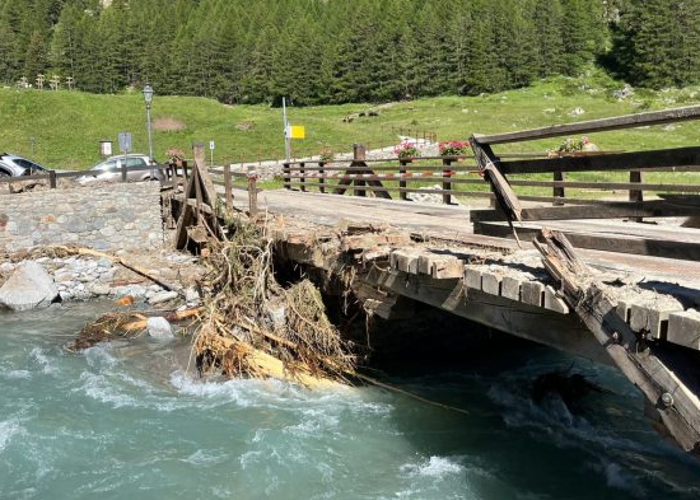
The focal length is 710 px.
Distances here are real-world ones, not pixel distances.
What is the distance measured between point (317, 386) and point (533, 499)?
4087 mm

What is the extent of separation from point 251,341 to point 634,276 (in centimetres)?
704

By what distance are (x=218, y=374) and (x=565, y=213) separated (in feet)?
22.6

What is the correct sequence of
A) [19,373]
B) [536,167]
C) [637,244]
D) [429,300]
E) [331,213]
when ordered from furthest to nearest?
[331,213]
[19,373]
[429,300]
[536,167]
[637,244]

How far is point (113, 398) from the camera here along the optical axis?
10.4 m

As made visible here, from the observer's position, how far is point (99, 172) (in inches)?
991

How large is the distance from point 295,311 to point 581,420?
14.2 ft

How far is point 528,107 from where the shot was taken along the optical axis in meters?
64.7

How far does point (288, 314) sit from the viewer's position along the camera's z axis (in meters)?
10.9

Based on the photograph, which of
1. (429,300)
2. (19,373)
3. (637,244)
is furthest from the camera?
(19,373)

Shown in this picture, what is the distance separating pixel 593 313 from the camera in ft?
16.3

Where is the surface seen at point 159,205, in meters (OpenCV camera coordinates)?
(-6.08, -1.43, 22.98)

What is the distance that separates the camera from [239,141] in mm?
52743

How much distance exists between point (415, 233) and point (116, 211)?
15571 mm

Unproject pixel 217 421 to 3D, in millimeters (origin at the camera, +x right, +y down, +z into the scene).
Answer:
(-1744, 2258, 9411)

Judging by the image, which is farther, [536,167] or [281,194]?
[281,194]

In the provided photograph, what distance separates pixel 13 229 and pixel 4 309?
219 inches

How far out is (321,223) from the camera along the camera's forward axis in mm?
12434

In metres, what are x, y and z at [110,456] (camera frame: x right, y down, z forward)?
(-2.83, 2.44, 8.52)

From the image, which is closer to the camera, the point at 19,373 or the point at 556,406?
the point at 556,406

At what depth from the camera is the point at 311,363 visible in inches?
425

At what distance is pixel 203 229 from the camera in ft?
58.1

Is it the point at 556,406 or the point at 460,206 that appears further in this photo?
the point at 460,206
